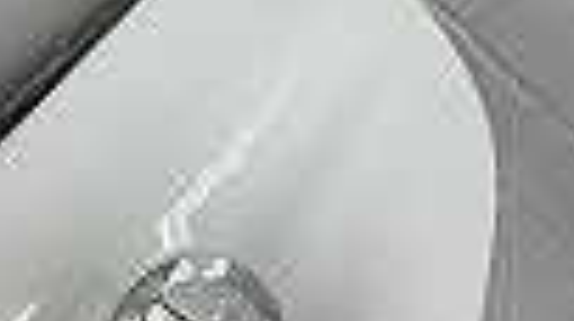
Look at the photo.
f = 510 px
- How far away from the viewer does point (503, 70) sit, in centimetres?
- 37.3 cm.
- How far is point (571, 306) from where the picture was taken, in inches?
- 19.2 in.
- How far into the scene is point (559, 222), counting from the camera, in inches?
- 16.9 in.
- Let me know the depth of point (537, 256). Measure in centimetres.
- 46.8 cm.
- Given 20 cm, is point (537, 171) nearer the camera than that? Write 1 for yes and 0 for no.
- 0
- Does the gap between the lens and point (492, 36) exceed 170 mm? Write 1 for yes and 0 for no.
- 1
